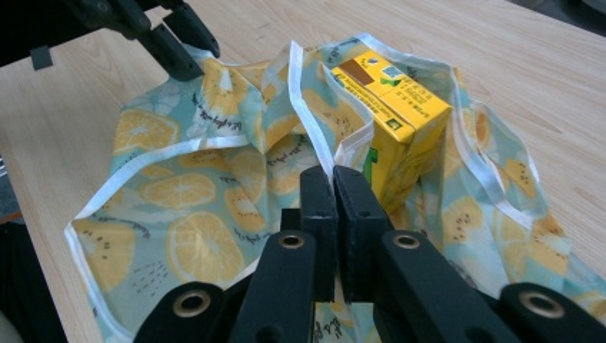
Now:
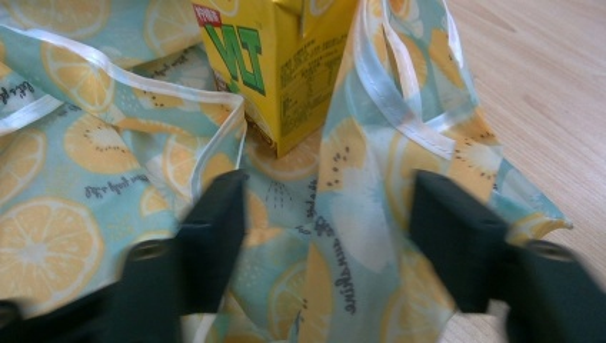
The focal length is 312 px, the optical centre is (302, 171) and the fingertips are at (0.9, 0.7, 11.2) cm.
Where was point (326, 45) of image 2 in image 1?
[417, 156]
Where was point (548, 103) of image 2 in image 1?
[599, 196]
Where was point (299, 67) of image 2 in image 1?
[399, 170]
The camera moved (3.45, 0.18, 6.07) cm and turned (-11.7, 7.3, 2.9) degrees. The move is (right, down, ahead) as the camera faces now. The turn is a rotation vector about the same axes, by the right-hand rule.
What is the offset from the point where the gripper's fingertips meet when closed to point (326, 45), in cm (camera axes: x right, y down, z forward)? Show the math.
In image 1: (417, 156)
Lens distortion: small
Without the rotation = (417, 156) rotated by (11.7, -7.3, -2.9) degrees = (374, 88)
Shift in x = 374 - 326 = 48 px
Pixels from centre = 374 - 302 = 72 px
Depth = (focal length * move right - pixels from centre * move ahead) / shift = (312 * 3.45 - 72 * 6.07) / 48 = (1076.4 - 437.04) / 48 = 639.36 / 48 = 13.3 cm
Right of the camera = (x - centre x) * depth / focal length = (326 - 302) * 13.3 / 312 = 1.0 cm
Down from the camera = (y - centre y) * depth / focal length = (45 - 171) * 13.3 / 312 = -5.4 cm
From the fingertips = (right, down, depth) - fingertips = (1.0, -5.4, 13.3) - (0.9, 0.7, 11.2) = (0.1, -6.1, 2.1) cm
Between the fingers? no
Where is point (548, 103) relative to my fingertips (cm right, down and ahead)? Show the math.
In image 1: (599, 196)
Lens distortion: small
Without the rotation = (599, 196) rotated by (11.7, -7.3, -2.9) degrees = (532, 120)
Shift in y = 120 - 103 = 17 px
Pixels from centre = 120 - 171 = -51 px
Depth = (focal length * move down - pixels from centre * move ahead) / shift = (312 * 0.18 - (-51) * 6.07) / 17 = (56.16 - (-309.57)) / 17 = 365.73 / 17 = 21.5 cm
Right of the camera = (x - centre x) * depth / focal length = (548 - 302) * 21.5 / 312 = 17.0 cm
Down from the camera = (y - centre y) * depth / focal length = (103 - 171) * 21.5 / 312 = -4.7 cm
From the fingertips = (right, down, depth) - fingertips = (17.0, -4.7, 21.5) - (0.9, 0.7, 11.2) = (16.1, -5.4, 10.3) cm
Between the fingers? no
